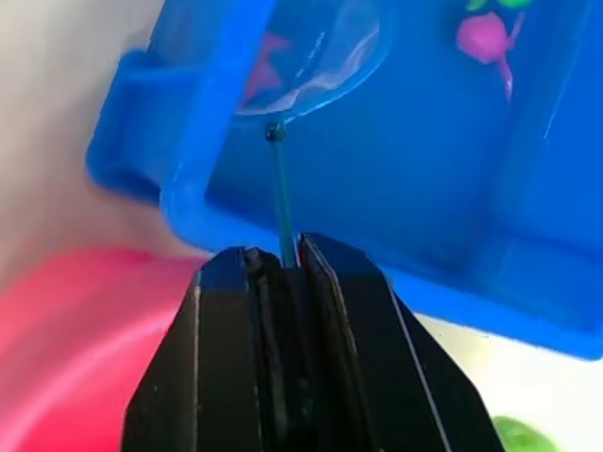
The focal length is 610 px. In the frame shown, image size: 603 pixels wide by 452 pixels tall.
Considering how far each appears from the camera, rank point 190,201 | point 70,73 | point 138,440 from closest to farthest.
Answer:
point 138,440, point 190,201, point 70,73

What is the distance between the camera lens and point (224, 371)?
61mm

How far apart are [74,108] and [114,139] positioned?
0.016 meters

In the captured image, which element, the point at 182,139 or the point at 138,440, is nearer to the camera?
the point at 138,440

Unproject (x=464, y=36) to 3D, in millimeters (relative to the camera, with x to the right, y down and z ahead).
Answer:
(65, -77, 248)

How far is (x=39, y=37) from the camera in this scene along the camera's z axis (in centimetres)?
17.9

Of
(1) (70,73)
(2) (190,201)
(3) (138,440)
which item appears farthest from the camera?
(1) (70,73)

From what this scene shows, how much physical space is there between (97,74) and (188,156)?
82mm

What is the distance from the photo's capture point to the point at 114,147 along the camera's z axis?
193mm

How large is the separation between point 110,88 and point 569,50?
0.195m

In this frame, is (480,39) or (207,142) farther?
(480,39)

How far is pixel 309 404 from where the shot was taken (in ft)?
0.211

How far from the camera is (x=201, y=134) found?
5.08 inches

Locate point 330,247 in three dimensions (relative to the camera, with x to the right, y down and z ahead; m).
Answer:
(0.004, 0.003, 0.083)

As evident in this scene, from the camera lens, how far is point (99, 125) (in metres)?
0.191

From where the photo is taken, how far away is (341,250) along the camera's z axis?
82 mm

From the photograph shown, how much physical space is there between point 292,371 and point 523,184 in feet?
0.731

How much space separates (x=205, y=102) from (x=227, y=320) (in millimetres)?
73

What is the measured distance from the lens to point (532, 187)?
0.861 ft

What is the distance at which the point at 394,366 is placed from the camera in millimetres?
64

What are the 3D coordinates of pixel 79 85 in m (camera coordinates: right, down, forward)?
(-0.072, -0.045, 0.188)

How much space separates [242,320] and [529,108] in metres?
0.238

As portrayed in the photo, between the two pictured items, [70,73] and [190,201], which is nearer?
[190,201]
